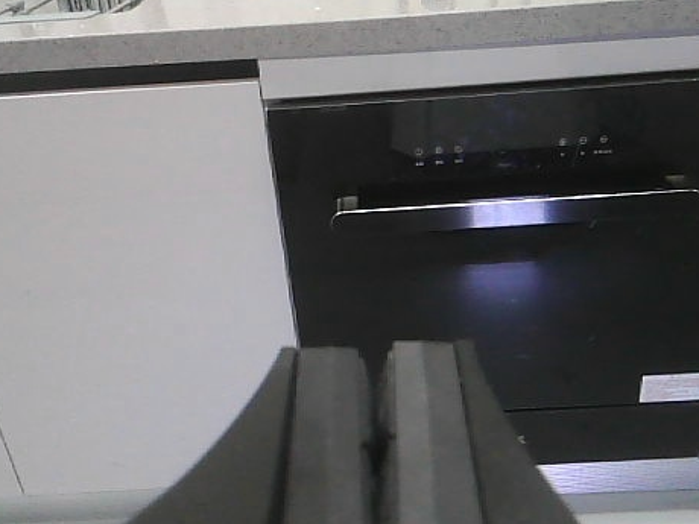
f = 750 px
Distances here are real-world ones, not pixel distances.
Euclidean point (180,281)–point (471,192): 16.0 inches
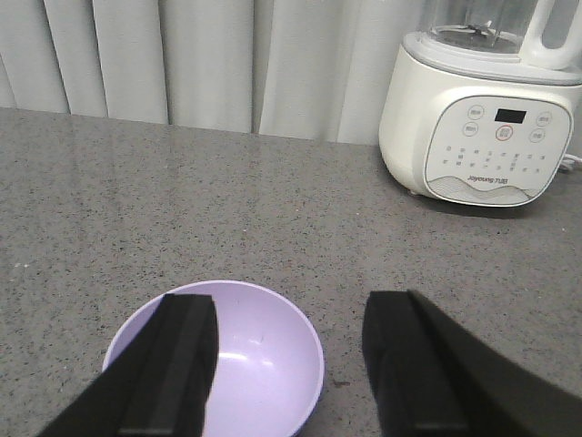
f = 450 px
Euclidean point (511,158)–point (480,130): 2.1 inches
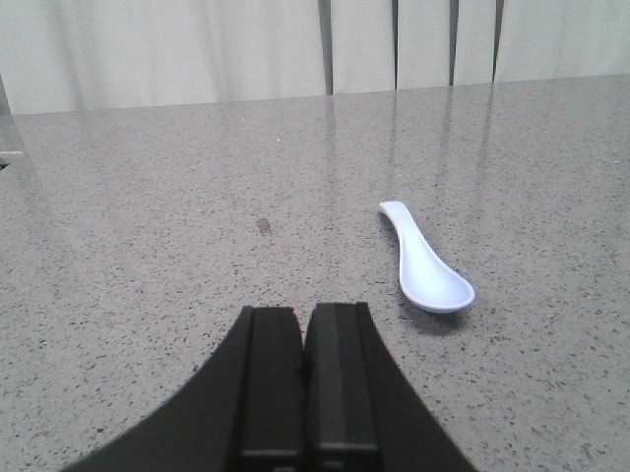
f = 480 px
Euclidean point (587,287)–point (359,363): 9.9 inches
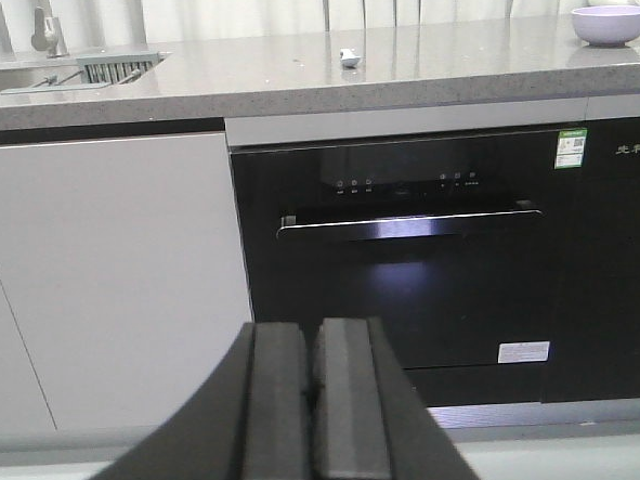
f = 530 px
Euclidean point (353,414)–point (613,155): 38.2 inches
